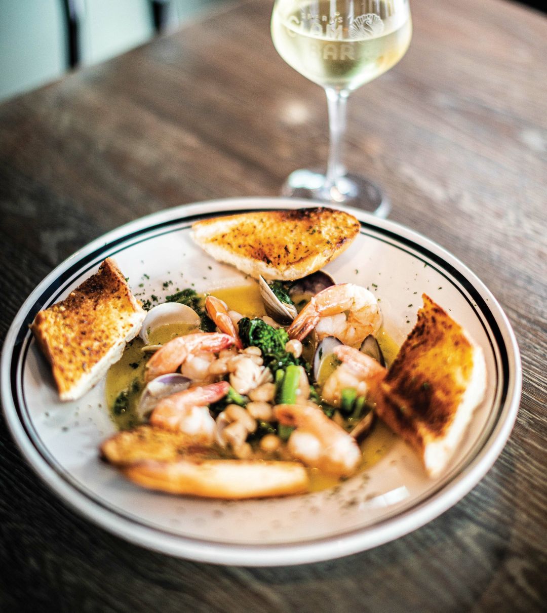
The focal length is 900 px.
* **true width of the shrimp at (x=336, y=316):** 0.035 m.
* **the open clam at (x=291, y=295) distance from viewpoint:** 0.566 m.
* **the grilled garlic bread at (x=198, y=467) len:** 0.102 m.
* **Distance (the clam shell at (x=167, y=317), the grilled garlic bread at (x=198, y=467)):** 0.132 m.
